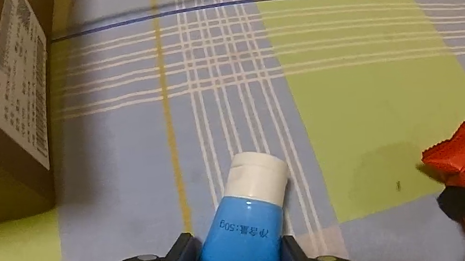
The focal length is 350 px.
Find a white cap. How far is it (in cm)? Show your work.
Location: (256, 175)
Endpoints: (229, 171), (287, 182)
Size in the image = √((287 - 229)² + (182 - 171)²) = 59 px
Physical size ≈ 2.7 cm
Distance = focal length × physical size / size in the image = 350 × 2.7 / 59 = 16.0 cm
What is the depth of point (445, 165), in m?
0.169
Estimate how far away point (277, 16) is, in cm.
24.0
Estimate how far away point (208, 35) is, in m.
0.230
